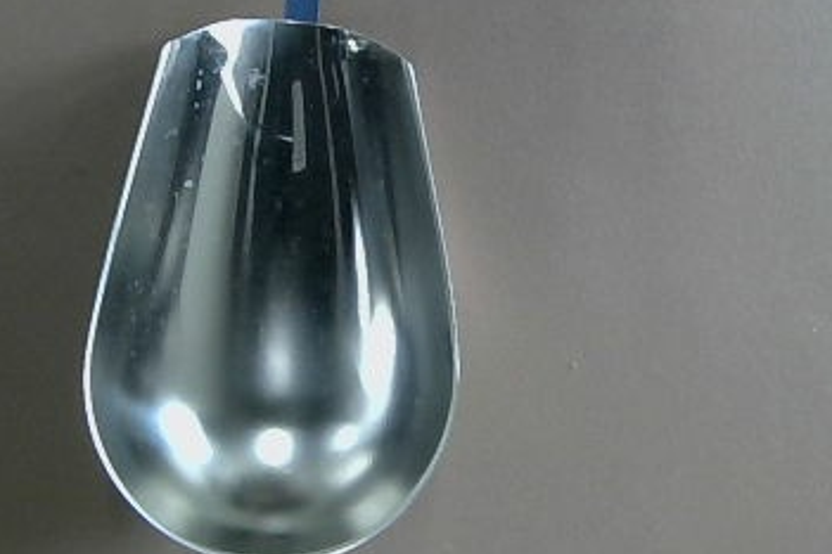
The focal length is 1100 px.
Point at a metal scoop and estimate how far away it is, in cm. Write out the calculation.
Position in the image: (269, 375)
Edge pixels: (89, 355), (449, 415)
Size in pixels = sqrt((449 - 89)^2 + (415 - 355)^2) = 365 px
True size: about 9.6 cm
Distance = focal length * true size / size in pixels = 1100 * 9.6 / 365 = 28.9 cm
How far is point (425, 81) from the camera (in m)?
0.325
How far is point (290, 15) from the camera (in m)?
0.324
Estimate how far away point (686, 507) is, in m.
0.329
